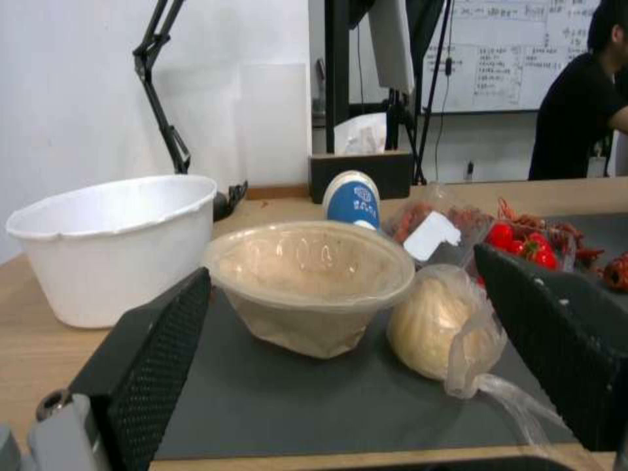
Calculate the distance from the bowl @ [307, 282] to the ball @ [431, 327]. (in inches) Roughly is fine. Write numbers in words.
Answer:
five inches
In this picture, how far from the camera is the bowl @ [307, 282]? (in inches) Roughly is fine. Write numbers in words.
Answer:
fourteen inches
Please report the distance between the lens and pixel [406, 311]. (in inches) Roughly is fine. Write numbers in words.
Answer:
ten inches
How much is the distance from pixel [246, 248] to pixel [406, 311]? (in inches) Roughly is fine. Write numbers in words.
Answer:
seven inches
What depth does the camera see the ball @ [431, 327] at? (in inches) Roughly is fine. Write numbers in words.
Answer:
ten inches
